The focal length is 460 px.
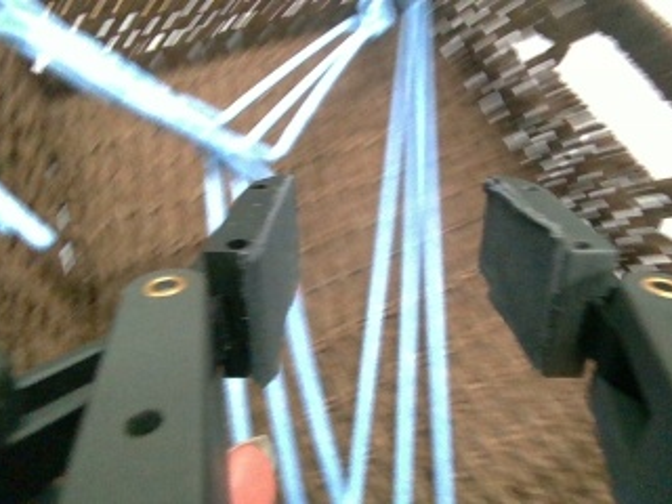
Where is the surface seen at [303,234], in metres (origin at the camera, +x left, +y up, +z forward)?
(0.017, 0.009, 0.242)

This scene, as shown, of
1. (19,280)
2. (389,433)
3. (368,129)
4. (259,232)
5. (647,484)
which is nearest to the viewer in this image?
(647,484)

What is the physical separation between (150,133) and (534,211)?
0.23 metres

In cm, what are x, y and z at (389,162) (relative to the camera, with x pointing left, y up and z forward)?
(-3.2, 5.2, 26.5)

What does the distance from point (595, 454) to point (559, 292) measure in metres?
0.16

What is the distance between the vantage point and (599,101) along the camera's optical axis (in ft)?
0.68

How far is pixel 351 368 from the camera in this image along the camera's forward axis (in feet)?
0.69

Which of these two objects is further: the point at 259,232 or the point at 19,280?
the point at 19,280

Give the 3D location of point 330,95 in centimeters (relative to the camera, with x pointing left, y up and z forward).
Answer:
(0.3, 9.8, 28.7)

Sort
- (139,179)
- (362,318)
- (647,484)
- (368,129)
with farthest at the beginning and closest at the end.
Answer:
(368,129) → (139,179) → (362,318) → (647,484)

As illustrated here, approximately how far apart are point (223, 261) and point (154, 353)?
0.02 metres

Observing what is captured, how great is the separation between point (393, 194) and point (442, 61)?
11.4 cm

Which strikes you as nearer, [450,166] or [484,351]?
[484,351]

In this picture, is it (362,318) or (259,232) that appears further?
(362,318)

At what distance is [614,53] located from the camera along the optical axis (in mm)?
193

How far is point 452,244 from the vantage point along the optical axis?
244mm

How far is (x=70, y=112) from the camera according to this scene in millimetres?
265

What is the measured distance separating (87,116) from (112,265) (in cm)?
9.8

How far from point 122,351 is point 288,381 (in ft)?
0.50

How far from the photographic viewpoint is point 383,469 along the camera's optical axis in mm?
193

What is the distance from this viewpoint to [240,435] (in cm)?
19.5

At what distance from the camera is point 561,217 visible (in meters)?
0.09

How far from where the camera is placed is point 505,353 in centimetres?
21.8
